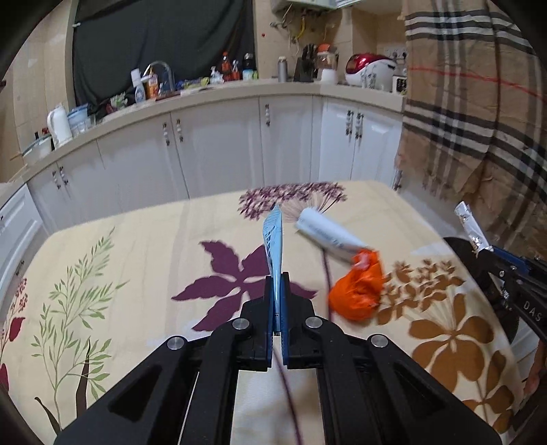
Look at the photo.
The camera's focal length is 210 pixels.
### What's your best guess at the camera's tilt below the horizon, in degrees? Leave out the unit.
38

